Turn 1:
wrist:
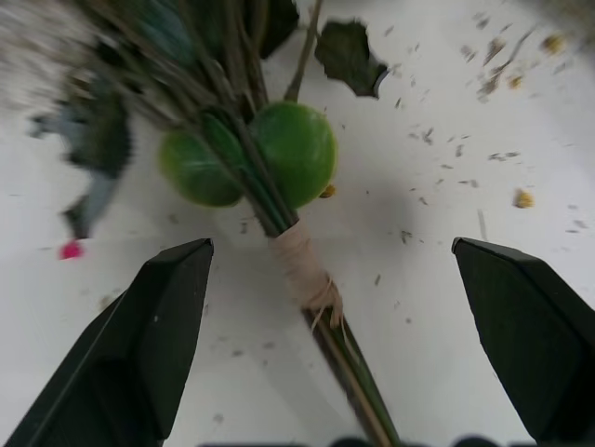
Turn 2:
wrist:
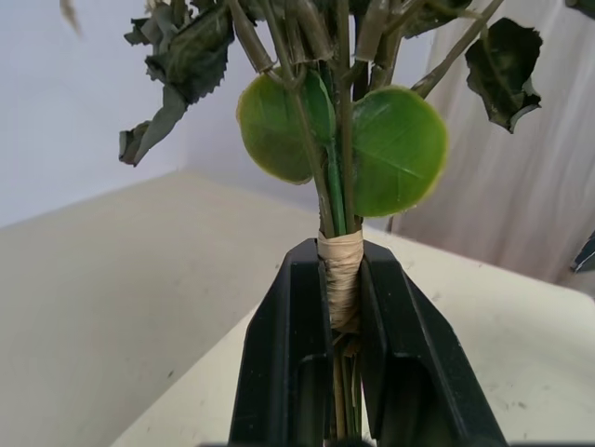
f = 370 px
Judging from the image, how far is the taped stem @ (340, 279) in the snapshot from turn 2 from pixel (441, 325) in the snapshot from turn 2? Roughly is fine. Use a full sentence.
The 3D distance between the taped stem @ (340, 279) in the snapshot from turn 2 and pixel (441, 325) in the snapshot from turn 2 comes to 1 inch.
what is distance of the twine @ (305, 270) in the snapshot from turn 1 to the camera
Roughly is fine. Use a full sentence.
The twine @ (305, 270) in the snapshot from turn 1 sits 4 inches from the camera.
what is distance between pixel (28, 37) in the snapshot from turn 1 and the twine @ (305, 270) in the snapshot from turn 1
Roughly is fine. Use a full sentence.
The vector from pixel (28, 37) in the snapshot from turn 1 to the twine @ (305, 270) in the snapshot from turn 1 has a length of 5 inches.
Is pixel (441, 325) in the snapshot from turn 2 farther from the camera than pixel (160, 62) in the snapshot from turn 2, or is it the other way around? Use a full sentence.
Ranking pixel (441, 325) in the snapshot from turn 2 and pixel (160, 62) in the snapshot from turn 2 by depth, the farther comes out as pixel (160, 62) in the snapshot from turn 2.
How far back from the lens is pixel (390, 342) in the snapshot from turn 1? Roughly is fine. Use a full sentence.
From the lens, pixel (390, 342) in the snapshot from turn 1 is about 5 inches away.
